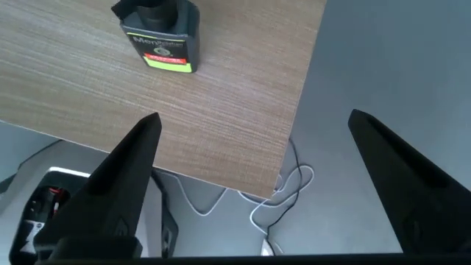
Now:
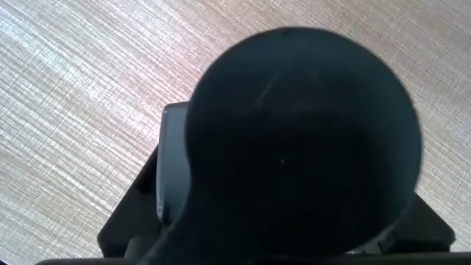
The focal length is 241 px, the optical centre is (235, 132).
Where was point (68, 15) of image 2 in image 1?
out of view
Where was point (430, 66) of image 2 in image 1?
out of view
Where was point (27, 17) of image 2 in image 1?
out of view
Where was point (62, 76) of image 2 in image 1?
[40, 27]
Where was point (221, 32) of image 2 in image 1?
out of view
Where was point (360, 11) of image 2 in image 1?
out of view
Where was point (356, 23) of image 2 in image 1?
out of view
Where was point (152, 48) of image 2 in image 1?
out of view
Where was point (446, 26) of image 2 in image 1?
out of view
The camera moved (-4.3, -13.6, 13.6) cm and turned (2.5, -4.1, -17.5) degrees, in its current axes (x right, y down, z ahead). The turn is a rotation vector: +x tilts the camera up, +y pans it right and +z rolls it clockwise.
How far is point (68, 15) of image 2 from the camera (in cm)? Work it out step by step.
In image 1: out of view, so can't triangulate
Estimated depth ≈ 17.8 cm
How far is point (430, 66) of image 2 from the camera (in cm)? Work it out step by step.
In image 1: out of view, so can't triangulate
Estimated depth ≈ 20.4 cm
